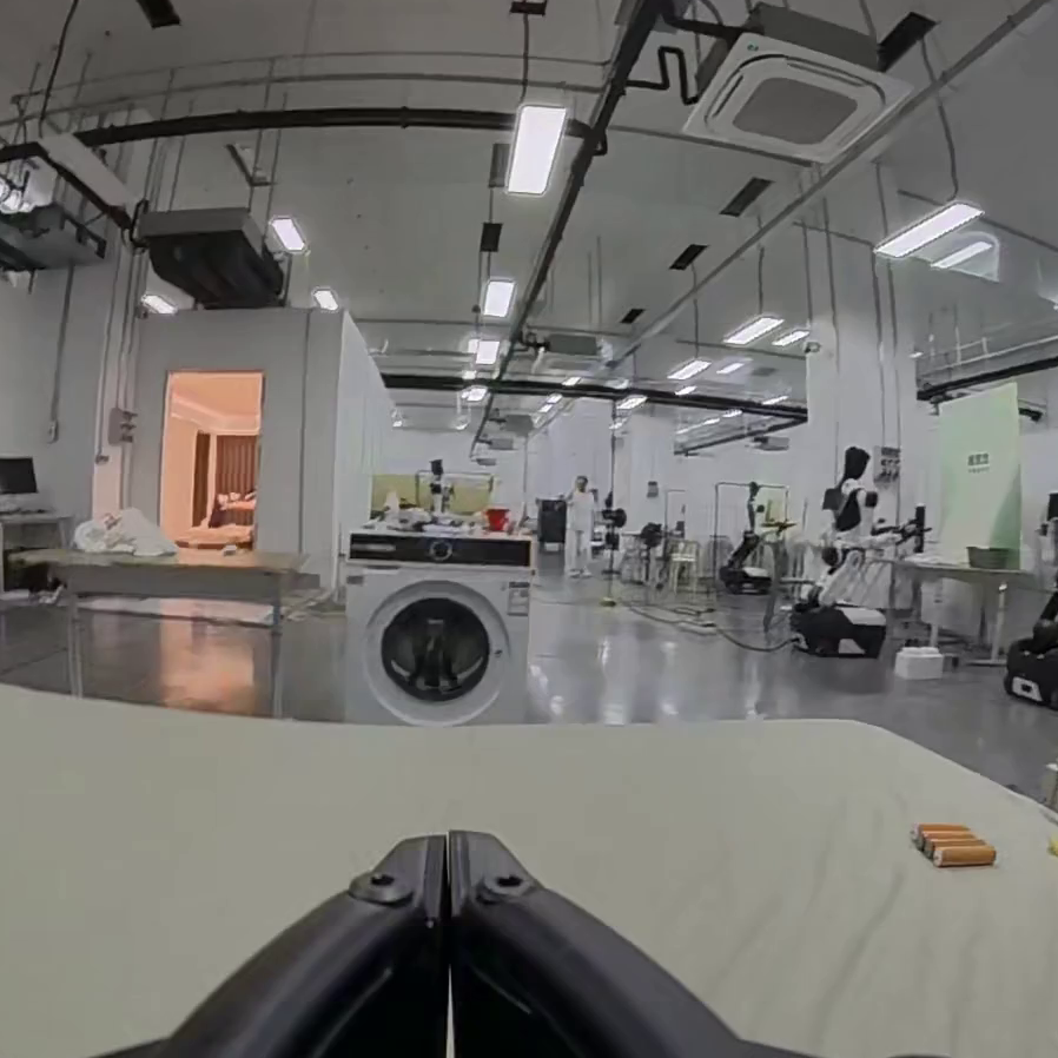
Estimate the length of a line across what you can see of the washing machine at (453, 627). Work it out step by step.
Real size ≈ 56.6 cm
Endpoints: (346, 627), (527, 627)
Apparent size = 527 − 346 = 181 px
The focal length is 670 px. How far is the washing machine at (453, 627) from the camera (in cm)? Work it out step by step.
Distance from the camera = focal length × real size ÷ apparent size = 670 × 56.6 ÷ 181 = 209.5 cm
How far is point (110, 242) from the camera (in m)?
5.837
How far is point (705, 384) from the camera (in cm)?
832.9
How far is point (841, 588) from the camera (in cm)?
445.9
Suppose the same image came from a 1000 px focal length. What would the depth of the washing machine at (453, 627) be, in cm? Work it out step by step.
Distance from the camera = focal length × real size ÷ apparent size = 1000 × 56.6 ÷ 181 = 312.7 cm
